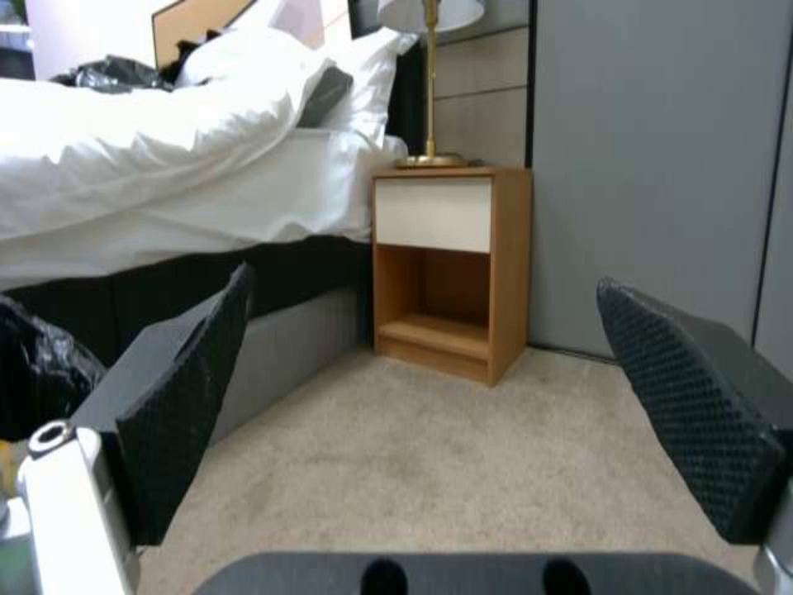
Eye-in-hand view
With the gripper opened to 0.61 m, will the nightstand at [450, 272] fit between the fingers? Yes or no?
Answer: yes
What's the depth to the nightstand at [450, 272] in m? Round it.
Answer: 1.3 m
